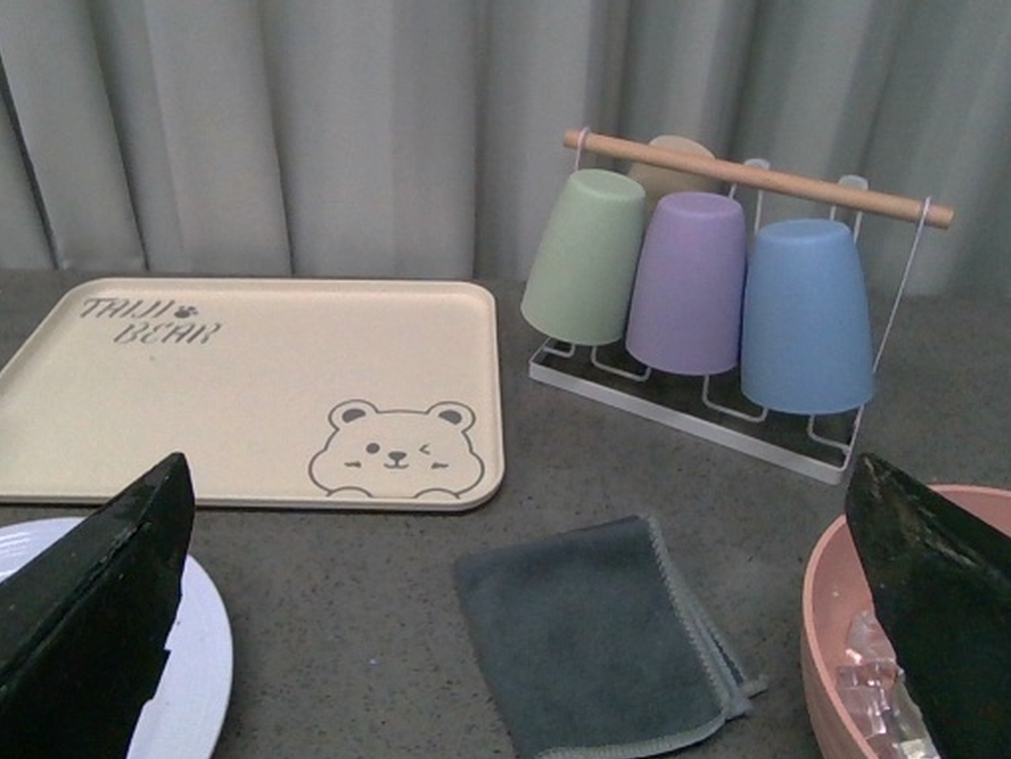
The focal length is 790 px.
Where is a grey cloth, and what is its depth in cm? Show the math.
Location: (598, 636)
Edge pixels: (486, 679), (704, 612)
Span in the image = sqrt((704 - 486)^2 + (679 - 612)^2) = 228 px
Real span: about 12.1 cm
Distance from the camera = focal length * real span / span in the image = 790 * 12.1 / 228 = 41.9 cm
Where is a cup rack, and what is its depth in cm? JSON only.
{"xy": [688, 428], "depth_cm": 55.8}
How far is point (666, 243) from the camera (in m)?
0.507
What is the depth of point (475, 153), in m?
0.714
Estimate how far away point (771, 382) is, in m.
0.487
